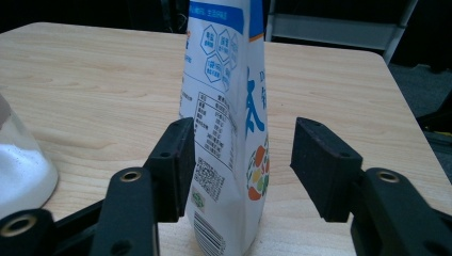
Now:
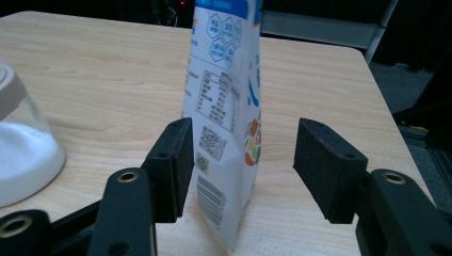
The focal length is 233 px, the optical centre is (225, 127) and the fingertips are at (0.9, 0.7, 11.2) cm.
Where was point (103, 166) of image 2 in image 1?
[97, 190]
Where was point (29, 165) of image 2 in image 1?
[14, 191]
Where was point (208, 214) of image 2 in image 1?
[207, 254]
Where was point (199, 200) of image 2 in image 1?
[197, 237]
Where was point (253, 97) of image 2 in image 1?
[257, 121]
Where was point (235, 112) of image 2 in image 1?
[233, 146]
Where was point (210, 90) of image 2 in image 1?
[206, 115]
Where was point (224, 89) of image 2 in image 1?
[221, 115]
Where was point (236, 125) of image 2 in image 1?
[234, 160]
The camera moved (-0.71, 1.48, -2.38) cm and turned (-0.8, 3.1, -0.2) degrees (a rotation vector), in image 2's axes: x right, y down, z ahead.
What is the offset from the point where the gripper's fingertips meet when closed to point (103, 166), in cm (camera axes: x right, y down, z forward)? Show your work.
In image 1: (97, 190)
Lens distortion: small
Without the rotation = (97, 190) rotated by (0.8, -3.1, 0.2) degrees = (80, 188)
Parallax in x = 80 − 103 = -23 px
Pixels from centre = 80 − 225 = -145 px
Depth = (focal length × move right − pixels from centre × move ahead) / parallax = (233 × (-0.71) − (-145) × (-2.38)) / (-23) = (-165.43 − 345.1) / (-23) = -510.53 / (-23) = 22.2 cm
Right of the camera = (x − centre x) × depth / focal length = (103 − 225) × 22.2 / 233 = -11.6 cm
Down from the camera = (y − centre y) × depth / focal length = (166 − 127) × 22.2 / 233 = 3.7 cm
From the fingertips = (right, down, depth) − fingertips = (-11.6, 3.7, 22.2) − (0.9, 0.7, 11.2) = (-12.5, 3.0, 11.0) cm
Would the fingertips close on that exact spot? no
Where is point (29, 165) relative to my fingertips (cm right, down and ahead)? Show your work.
In image 1: (14, 191)
Lens distortion: small
Without the rotation = (14, 191) rotated by (0.8, -3.1, 0.2) degrees = (-9, 190)
Parallax in x = -9 − 29 = -38 px
Pixels from centre = -9 − 225 = -234 px
Depth = (focal length × move right − pixels from centre × move ahead) / parallax = (233 × (-0.71) − (-234) × (-2.38)) / (-38) = (-165.43 − 556.92) / (-38) = -722.35 / (-38) = 19.0 cm
Right of the camera ≈ -16.2 cm
Down from the camera ≈ 3.1 cm
From the fingertips = (right, down, depth) − fingertips = (-16.2, 3.1, 19.0) − (0.9, 0.7, 11.2) = (-17.1, 2.4, 7.8) cm
Would the fingertips close on that exact spot? no
